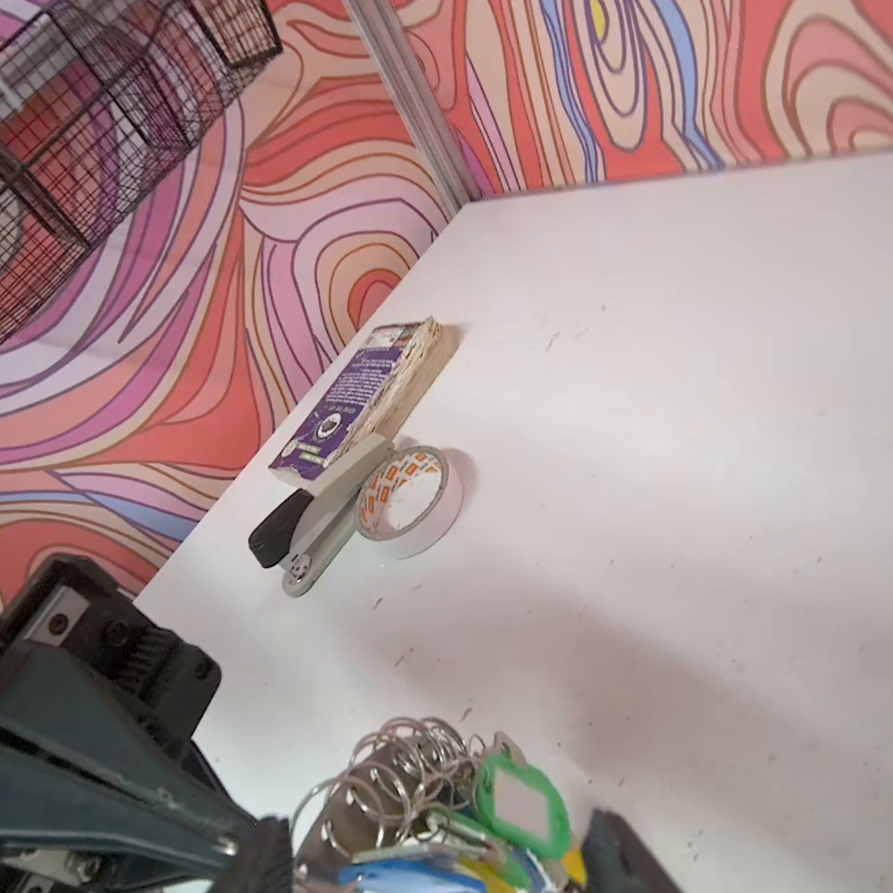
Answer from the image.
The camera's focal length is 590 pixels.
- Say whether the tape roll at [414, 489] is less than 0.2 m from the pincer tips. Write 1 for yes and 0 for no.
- 0
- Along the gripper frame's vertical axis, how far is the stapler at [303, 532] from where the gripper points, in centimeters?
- 14.9 cm down
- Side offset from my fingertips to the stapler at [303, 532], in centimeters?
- 10.1 cm left
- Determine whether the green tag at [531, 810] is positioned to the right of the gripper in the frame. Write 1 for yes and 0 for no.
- 1
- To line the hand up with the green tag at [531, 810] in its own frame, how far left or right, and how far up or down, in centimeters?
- 3.1 cm right, 6.3 cm down
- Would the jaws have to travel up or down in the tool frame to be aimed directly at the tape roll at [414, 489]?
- down
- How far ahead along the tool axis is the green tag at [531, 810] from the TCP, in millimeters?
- 55 mm
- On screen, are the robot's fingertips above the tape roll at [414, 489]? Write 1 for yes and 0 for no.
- 0
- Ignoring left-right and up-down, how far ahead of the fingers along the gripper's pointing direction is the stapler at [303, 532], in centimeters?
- 37.0 cm
